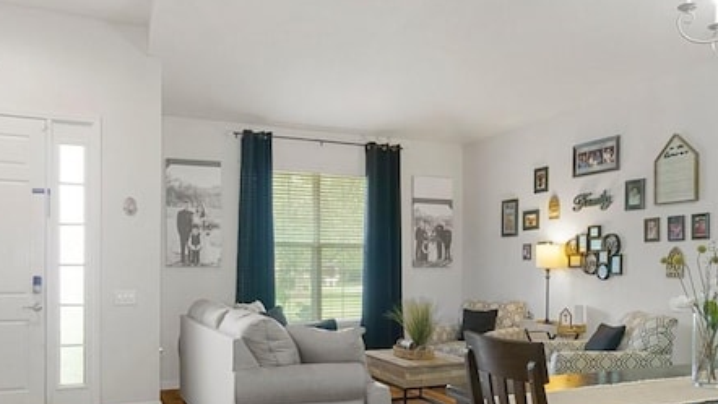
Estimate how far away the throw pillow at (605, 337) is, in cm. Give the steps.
Endpoints: (584, 349), (625, 326)
Physical size ≈ 39.0 cm
Size in the image = sqrt((625 - 584)^2 + (349 - 326)^2) = 47 px
Focal length ≈ 600 px
Depth = focal length * physical size / size in the image = 600 * 39.0 / 47 = 497.9 cm
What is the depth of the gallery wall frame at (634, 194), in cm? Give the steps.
Endpoints: (634, 179), (634, 210)
Physical size ≈ 28.7 cm
Size in the image = 210 - 179 = 31 px
Depth = focal length * physical size / size in the image = 600 * 28.7 / 31 = 555.5 cm
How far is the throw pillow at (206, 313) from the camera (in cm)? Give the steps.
Endpoints: (191, 304), (222, 318)
Physical size ≈ 27.3 cm
Size in the image = sqrt((222 - 191)^2 + (318 - 304)^2) = 34 px
Depth = focal length * physical size / size in the image = 600 * 27.3 / 34 = 481.8 cm
